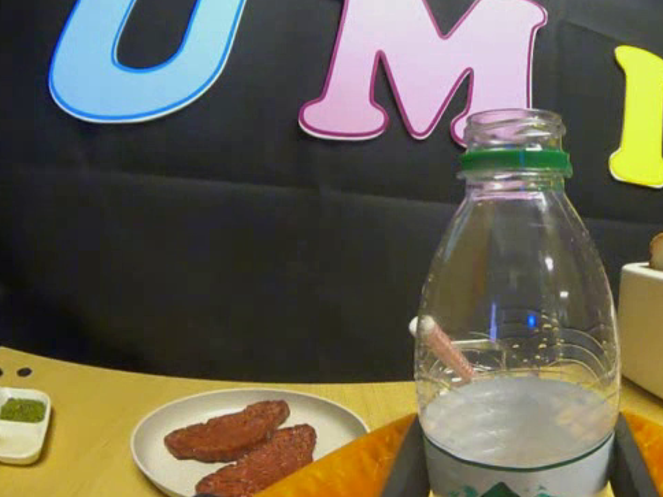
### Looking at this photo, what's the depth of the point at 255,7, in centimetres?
51.3cm

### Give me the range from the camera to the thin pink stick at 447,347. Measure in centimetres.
11.2cm

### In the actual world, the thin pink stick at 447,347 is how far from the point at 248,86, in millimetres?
499mm

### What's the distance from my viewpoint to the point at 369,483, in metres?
0.107m

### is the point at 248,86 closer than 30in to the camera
Yes

